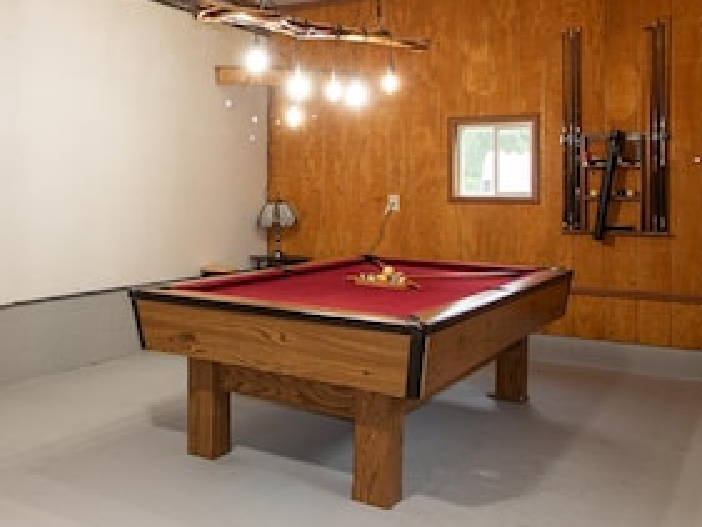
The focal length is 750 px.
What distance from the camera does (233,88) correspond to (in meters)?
7.04

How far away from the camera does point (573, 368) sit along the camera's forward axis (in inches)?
247

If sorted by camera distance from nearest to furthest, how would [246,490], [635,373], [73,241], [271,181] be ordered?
[246,490], [73,241], [635,373], [271,181]

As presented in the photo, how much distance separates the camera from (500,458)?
4.11m

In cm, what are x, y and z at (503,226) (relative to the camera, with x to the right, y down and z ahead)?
(121, -35, 667)

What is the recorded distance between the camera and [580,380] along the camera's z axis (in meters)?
5.85

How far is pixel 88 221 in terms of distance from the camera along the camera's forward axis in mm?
5450

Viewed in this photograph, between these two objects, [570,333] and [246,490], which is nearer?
[246,490]

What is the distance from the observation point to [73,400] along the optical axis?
181 inches

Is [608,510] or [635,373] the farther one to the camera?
[635,373]

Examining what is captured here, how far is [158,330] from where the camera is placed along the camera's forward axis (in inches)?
143

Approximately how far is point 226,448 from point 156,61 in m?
3.51

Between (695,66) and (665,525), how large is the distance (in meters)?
3.79

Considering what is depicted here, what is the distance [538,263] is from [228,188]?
275cm

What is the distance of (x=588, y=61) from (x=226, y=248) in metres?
3.45

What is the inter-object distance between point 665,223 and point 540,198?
884 millimetres

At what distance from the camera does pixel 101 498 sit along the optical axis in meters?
3.24

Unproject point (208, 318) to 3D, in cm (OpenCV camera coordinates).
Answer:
(-67, 25, 346)

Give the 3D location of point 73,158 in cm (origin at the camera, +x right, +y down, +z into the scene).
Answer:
(-205, -77, 526)

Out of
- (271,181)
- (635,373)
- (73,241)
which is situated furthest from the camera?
(271,181)

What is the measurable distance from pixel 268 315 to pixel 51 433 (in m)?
1.58

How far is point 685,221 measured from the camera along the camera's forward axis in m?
6.17

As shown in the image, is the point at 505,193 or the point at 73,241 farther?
the point at 505,193
